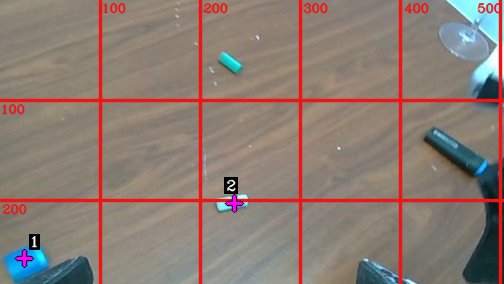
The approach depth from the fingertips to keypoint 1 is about 0.140 m.
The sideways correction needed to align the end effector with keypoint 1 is 0.181 m left.
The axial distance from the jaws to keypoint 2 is 0.224 m.
